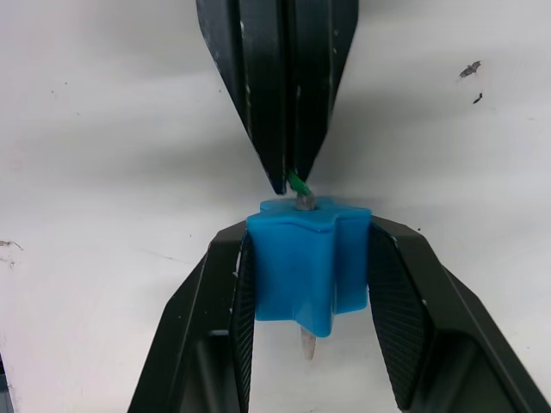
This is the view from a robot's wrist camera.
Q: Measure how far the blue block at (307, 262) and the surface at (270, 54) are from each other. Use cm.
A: Roughly 4.6 centimeters
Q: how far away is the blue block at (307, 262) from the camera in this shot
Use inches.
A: Roughly 3.1 inches
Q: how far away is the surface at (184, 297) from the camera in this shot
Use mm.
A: Roughly 65 millimeters
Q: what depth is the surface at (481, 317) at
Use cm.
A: Roughly 6.1 centimeters
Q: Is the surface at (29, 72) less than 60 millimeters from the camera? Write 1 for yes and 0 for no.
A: 0
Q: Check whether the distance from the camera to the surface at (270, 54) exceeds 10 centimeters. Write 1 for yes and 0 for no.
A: 0
